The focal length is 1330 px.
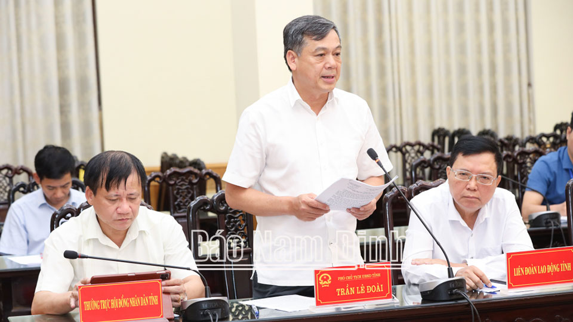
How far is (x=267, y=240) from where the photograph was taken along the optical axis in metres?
3.93

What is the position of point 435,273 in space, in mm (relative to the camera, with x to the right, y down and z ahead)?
(443, 337, 3953)

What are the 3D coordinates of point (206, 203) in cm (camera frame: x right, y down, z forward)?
(-30, 16, 494)

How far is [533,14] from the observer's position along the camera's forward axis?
12977 millimetres

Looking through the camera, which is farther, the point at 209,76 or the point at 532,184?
the point at 209,76

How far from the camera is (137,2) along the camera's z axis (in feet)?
37.3

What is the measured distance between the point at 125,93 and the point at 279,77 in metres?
2.31

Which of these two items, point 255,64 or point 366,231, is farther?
point 255,64

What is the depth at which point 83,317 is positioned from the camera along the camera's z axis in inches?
119

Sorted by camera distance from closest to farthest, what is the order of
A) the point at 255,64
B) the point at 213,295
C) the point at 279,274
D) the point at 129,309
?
the point at 129,309
the point at 279,274
the point at 213,295
the point at 255,64

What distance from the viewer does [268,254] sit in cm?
390

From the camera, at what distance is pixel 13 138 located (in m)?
10.6

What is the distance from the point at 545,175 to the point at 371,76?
5.51m

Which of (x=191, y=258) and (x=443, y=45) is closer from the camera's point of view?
(x=191, y=258)

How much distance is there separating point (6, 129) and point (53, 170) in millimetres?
4325

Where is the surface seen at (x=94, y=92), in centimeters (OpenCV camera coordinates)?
(-158, -56, 1092)

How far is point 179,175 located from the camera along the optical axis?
7.66 meters

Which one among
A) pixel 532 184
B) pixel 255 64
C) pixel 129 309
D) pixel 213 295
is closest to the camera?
pixel 129 309

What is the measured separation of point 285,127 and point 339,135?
0.17 meters

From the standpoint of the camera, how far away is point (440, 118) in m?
12.5

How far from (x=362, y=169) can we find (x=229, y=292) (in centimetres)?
103

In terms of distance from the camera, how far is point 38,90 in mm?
10641

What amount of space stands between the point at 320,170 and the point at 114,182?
65 cm
